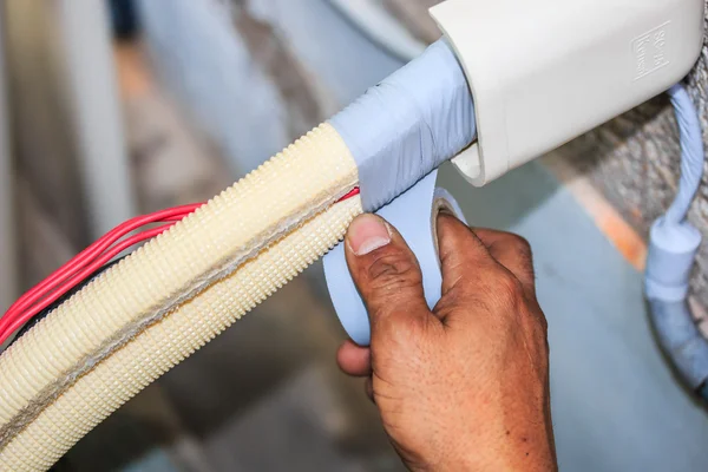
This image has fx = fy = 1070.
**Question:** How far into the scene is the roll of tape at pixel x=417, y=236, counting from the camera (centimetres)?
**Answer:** About 42.2 cm.

